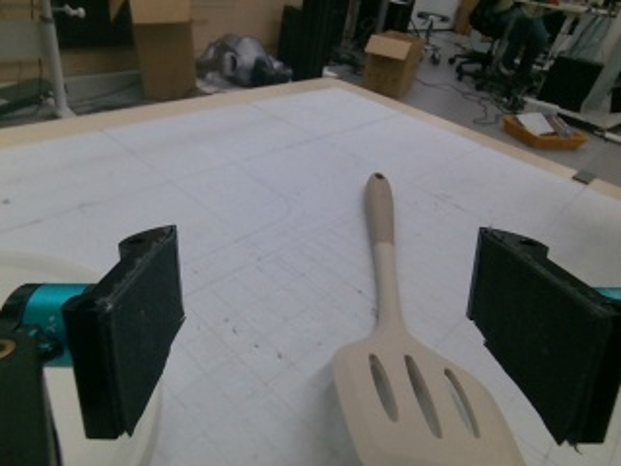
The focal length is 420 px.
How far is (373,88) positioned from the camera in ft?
9.71

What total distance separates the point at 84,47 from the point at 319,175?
95.58 inches

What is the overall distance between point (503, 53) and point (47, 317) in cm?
410.3

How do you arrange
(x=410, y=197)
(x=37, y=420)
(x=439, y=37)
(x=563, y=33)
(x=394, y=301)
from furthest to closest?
(x=439, y=37) → (x=563, y=33) → (x=410, y=197) → (x=394, y=301) → (x=37, y=420)

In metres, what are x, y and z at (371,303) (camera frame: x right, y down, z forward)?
(0.040, 0.047, 0.283)

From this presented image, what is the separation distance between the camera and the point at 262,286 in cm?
27.8

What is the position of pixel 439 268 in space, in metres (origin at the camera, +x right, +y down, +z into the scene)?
(0.097, 0.027, 0.326)

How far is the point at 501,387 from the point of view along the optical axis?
0.800ft

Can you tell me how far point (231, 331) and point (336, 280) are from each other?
0.09 meters

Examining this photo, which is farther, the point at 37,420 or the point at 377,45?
the point at 377,45

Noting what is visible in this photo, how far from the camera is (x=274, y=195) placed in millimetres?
375

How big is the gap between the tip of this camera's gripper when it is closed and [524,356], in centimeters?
5.1

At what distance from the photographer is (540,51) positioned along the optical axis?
134.98 inches

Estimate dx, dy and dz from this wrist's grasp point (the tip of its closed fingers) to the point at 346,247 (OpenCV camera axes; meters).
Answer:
(0.025, 0.004, 0.216)

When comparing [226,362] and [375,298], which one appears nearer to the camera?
[226,362]

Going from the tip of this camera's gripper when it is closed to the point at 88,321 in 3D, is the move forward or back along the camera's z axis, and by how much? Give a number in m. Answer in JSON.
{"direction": "back", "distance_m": 0.050}

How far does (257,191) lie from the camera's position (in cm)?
37.7

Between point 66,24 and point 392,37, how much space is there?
1948 millimetres

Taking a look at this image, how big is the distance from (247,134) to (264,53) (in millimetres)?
2273

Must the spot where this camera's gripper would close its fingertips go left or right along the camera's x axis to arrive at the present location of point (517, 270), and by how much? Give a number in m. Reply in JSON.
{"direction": "right", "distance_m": 0.040}

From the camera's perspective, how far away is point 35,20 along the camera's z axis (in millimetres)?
1575

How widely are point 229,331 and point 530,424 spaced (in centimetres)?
16.9

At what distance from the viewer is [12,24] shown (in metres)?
1.54

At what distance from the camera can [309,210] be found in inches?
14.36

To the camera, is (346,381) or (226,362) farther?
(226,362)

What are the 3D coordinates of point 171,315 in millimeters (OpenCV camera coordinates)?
(-31, 18, 91)

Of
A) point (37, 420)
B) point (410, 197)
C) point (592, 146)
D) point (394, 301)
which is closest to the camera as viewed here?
point (37, 420)
